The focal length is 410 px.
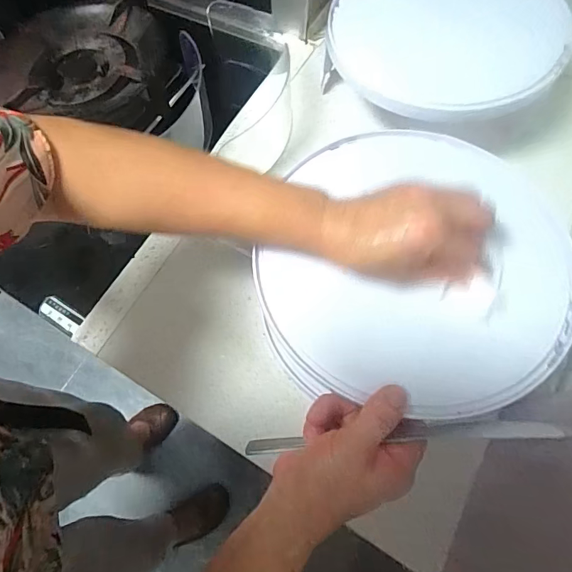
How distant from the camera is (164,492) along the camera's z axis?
3.553ft

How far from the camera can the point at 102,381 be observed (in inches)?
46.76

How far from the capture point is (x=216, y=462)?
1.126 meters

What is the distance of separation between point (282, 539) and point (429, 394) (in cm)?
13.6

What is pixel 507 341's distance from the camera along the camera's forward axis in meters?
0.314

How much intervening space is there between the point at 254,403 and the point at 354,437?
0.489 ft

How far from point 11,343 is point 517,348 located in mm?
1361

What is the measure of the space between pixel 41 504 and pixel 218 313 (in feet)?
0.783

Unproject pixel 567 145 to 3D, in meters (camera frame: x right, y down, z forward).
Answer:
(0.327, -0.167, 0.516)

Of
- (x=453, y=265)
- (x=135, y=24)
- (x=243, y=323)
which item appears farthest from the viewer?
(x=135, y=24)

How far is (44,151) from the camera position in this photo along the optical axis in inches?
9.53

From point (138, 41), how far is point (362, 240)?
482 mm

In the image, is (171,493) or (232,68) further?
(171,493)

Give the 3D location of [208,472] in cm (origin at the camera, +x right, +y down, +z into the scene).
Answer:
(-20.9, 49.0, 111.6)

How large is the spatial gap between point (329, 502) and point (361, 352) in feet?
0.344

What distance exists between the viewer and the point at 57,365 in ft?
3.931

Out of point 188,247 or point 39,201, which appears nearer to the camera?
point 39,201

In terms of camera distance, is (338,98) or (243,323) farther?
(338,98)

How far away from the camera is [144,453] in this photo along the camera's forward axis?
1.116 m

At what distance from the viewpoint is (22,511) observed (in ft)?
1.120

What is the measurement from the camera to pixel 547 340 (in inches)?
12.49

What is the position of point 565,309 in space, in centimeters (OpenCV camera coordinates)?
(19.9, 1.5, 32.5)

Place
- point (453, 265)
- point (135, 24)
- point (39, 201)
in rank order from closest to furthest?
point (39, 201)
point (453, 265)
point (135, 24)
